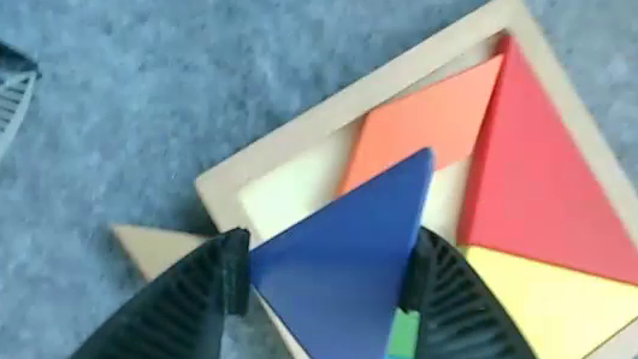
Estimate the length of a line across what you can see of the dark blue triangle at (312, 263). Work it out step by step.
Real size ≈ 3.2 cm
Endpoints: (255, 248), (403, 288)
Apparent size = √((403 - 255)² + (288 - 248)²) = 153 px
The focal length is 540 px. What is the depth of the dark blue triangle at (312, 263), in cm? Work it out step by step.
Distance from the camera = focal length × real size / apparent size = 540 × 3.2 / 153 = 11.3 cm
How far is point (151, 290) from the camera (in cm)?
9.9
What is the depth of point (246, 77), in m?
0.180
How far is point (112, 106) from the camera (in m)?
0.177
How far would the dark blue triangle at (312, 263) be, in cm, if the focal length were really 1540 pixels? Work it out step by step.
Distance from the camera = focal length × real size / apparent size = 1540 × 3.2 / 153 = 32.2 cm
